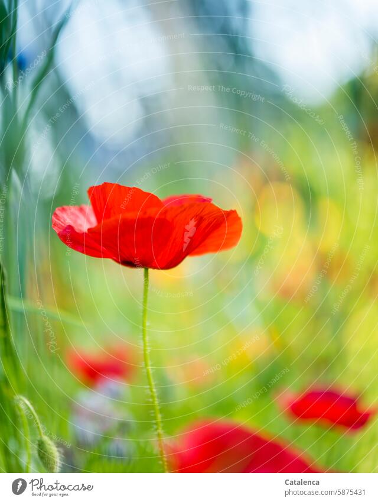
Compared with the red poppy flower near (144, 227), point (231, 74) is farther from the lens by 8 centimeters.
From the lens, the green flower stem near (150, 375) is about 29 centimeters away.
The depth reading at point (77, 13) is 32 centimeters.
